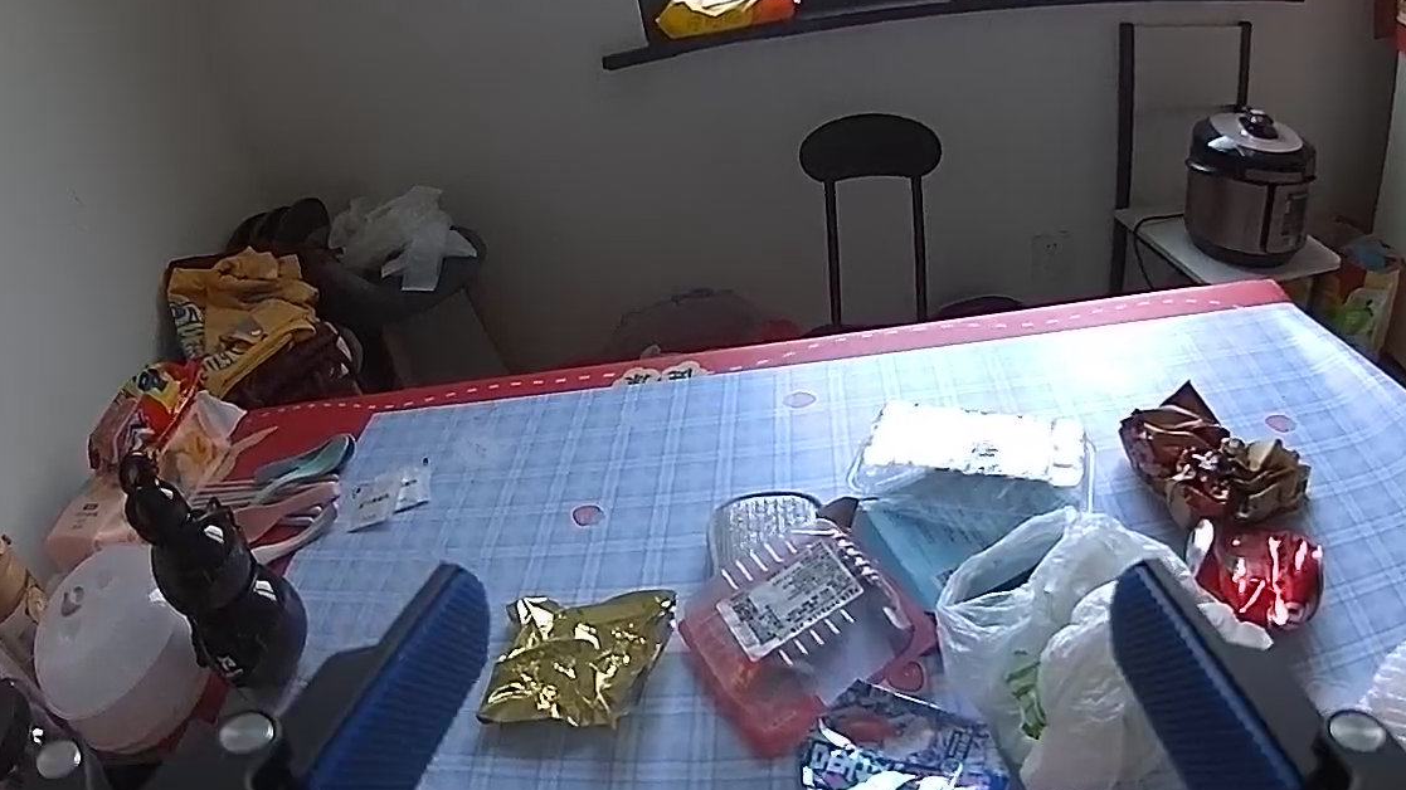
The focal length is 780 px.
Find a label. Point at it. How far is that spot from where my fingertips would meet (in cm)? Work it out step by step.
Where the fingertips would meet: pixel (800, 560), depth ≈ 13.1 cm
Label: pixel (812, 585), depth ≈ 47.4 cm
Forward = object depth − fingertip depth = 47.4 − 13.1 = 34.3 cm
Right of the fingertips ≈ 0.7 cm
Down from the fingertips ≈ 10.8 cm
Distance = √(forward² + right² + down²) = √(34.3² + 0.7² + 10.8²) = 36.0 cm
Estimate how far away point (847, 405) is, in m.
0.727
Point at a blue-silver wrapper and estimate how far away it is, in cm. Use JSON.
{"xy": [881, 756], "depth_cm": 41.2}
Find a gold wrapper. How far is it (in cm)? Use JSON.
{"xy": [574, 664], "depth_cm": 49.8}
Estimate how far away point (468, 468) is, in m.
0.717
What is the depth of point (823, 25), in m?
1.358
